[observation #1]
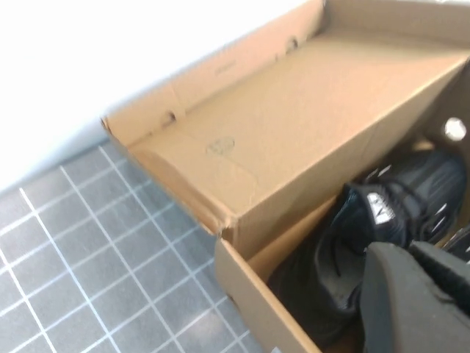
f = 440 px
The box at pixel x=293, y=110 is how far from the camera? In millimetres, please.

457 millimeters

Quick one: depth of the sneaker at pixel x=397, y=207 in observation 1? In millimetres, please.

424 millimeters

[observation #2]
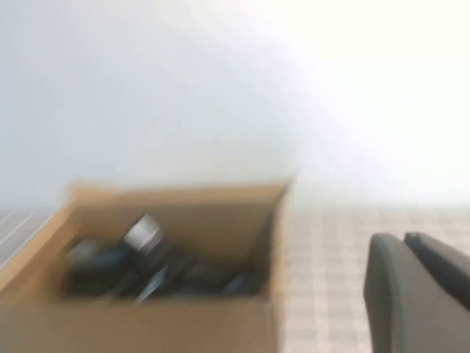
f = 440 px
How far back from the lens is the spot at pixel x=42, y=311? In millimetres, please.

460 millimeters

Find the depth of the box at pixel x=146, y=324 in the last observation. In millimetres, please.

453 millimeters

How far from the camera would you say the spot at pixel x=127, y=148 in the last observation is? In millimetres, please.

840 millimeters

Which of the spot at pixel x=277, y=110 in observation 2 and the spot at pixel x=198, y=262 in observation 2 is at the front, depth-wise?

The spot at pixel x=198, y=262 in observation 2

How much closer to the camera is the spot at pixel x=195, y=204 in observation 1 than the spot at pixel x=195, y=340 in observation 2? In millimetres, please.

71 millimeters

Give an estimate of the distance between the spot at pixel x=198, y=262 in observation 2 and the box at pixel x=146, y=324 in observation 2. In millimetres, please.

142 millimeters

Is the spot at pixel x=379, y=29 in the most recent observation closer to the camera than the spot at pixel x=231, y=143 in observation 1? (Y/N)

N

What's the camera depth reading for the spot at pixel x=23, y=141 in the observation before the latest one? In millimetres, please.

469 millimeters

